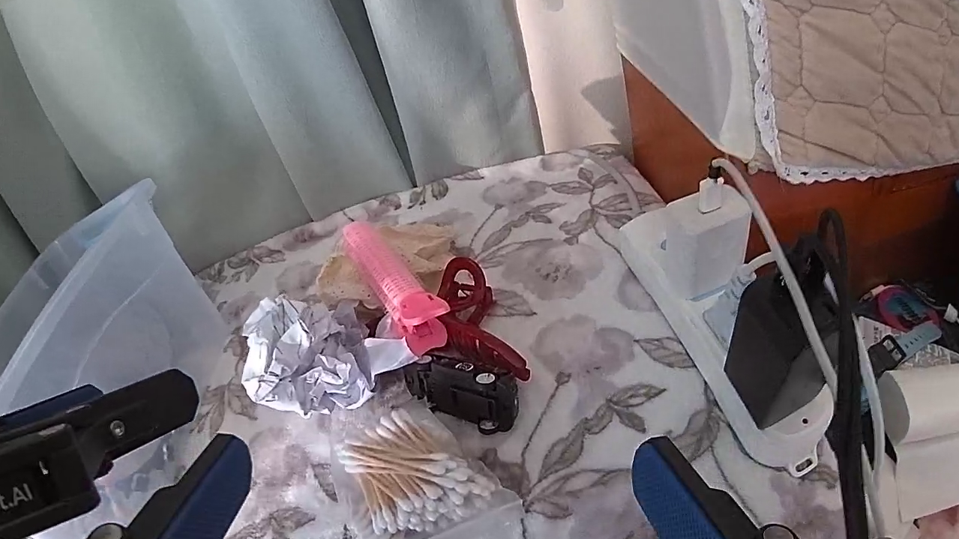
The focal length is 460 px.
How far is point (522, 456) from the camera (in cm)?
23.0
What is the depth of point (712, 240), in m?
0.201
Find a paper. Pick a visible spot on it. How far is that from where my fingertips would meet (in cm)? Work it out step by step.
Where the fingertips would meet: at (441, 428), depth ≈ 12.9 cm
Paper: at (310, 361), depth ≈ 25.0 cm
Ahead = object depth − fingertip depth = 25.0 − 12.9 = 12.1 cm
Right of the fingertips ≈ -7.2 cm
Down from the fingertips ≈ -0.3 cm
Distance = √(ahead² + right² + down²) = √(12.1² + (-7.2)² + (-0.3)²) = 14.1 cm
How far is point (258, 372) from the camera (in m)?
0.235
